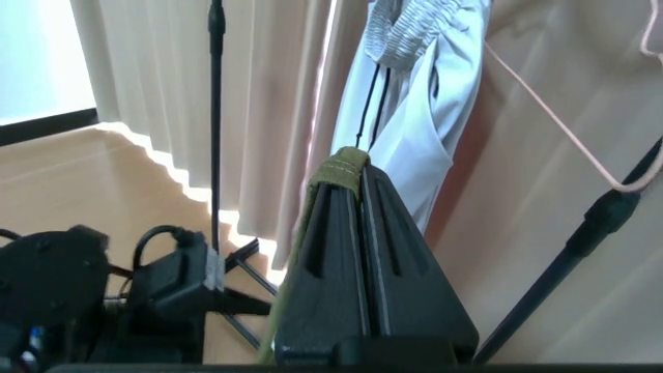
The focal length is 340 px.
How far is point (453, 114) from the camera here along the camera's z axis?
316mm

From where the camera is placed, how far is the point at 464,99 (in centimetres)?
31.1
